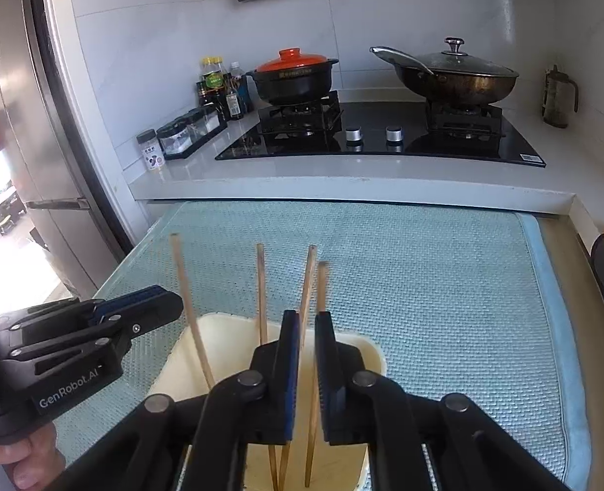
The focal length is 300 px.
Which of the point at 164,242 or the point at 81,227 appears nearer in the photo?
the point at 164,242

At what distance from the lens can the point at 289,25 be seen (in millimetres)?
826

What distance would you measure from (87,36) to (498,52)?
46.70 inches

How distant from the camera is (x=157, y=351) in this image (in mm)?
364

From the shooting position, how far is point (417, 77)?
0.541 m

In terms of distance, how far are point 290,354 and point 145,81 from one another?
912 mm

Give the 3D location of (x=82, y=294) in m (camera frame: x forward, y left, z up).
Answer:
(1.411, 1.290, -0.296)

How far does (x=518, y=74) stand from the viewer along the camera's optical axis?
475 millimetres

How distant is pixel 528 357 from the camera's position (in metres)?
0.259

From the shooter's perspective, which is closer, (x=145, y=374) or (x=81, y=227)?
(x=145, y=374)

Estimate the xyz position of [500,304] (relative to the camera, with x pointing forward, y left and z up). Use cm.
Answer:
(32.5, -25.7, -7.8)

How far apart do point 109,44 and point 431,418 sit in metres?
0.921

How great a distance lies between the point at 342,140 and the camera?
64.1 centimetres

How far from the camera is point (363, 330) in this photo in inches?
13.61

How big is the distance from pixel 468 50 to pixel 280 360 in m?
1.045

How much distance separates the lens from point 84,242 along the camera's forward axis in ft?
3.014

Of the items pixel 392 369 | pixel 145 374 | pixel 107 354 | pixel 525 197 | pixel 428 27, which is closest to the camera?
pixel 107 354

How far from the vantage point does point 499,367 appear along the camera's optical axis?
264 millimetres

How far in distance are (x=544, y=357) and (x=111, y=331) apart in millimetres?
410

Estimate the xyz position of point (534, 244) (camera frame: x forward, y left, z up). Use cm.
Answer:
(37.8, -37.3, -0.1)

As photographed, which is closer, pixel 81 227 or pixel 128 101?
pixel 128 101

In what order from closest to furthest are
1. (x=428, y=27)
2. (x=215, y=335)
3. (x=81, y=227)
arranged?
(x=215, y=335), (x=428, y=27), (x=81, y=227)

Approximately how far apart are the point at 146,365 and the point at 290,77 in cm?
67.0
